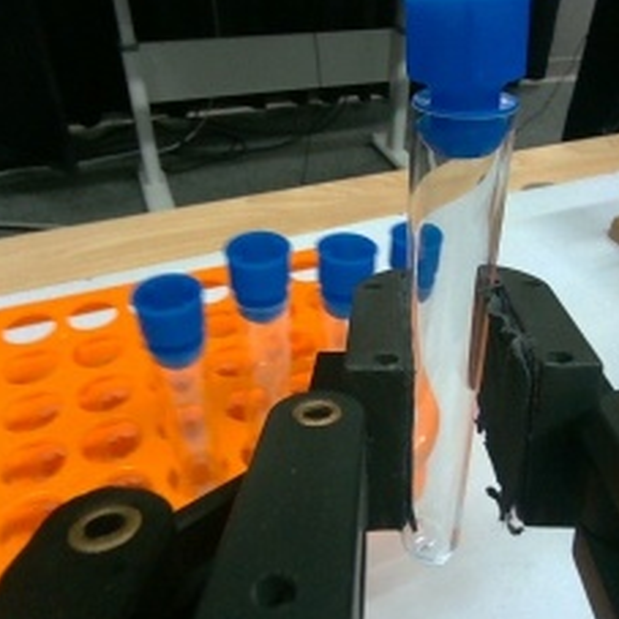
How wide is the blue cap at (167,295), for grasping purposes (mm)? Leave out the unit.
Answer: 14
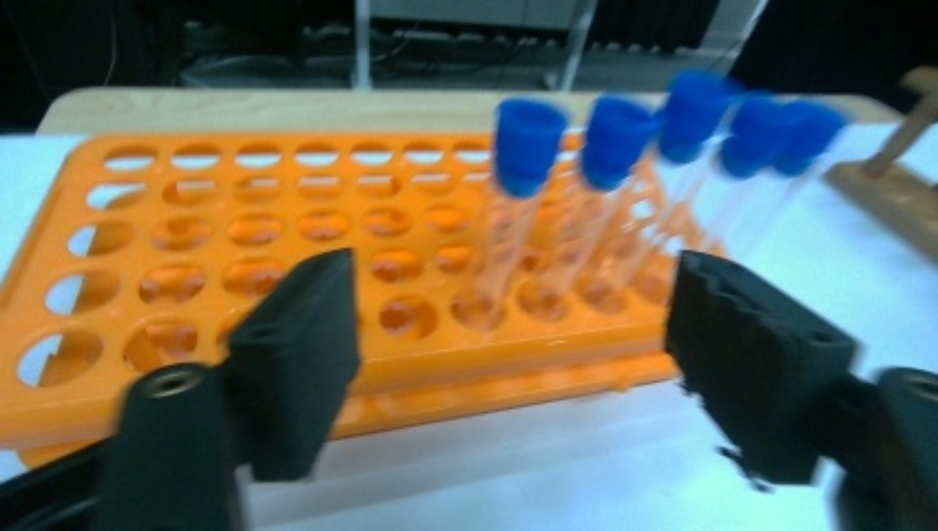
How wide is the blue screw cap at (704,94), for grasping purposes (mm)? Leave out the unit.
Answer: 14
